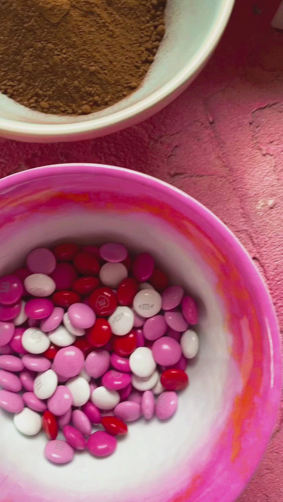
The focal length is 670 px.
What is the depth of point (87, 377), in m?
0.314
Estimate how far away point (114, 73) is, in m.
0.320
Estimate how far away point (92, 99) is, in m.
0.319
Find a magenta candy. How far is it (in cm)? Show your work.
Location: (60, 400)
Edge pixels: (54, 414), (66, 387)
Size in pixels = sqrt((66 - 54)^2 + (414 - 387)^2) = 30 px
Physical size: about 1.4 cm
Distance = focal length * physical size / size in pixels = 670 * 1.4 / 30 = 31.3 cm
